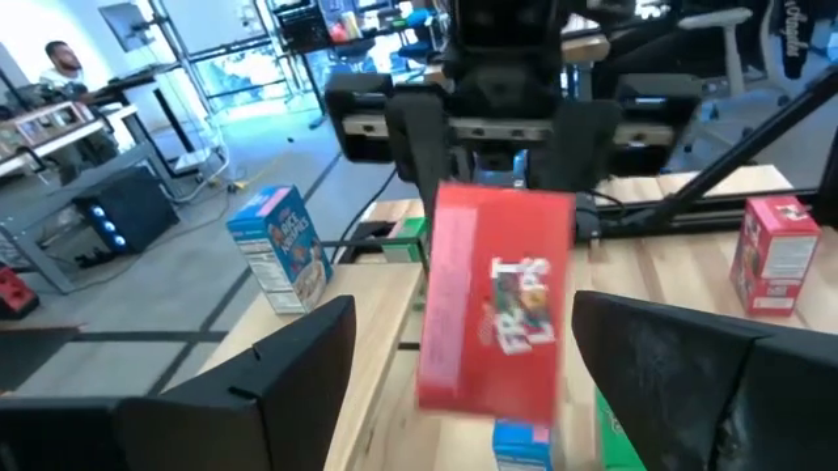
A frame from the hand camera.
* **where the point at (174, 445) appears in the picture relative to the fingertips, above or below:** below
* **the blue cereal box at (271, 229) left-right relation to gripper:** left
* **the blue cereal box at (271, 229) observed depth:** 43.4 cm
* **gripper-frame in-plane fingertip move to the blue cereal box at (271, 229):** left: 16.6 cm; down: 8.2 cm
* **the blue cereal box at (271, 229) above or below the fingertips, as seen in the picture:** above
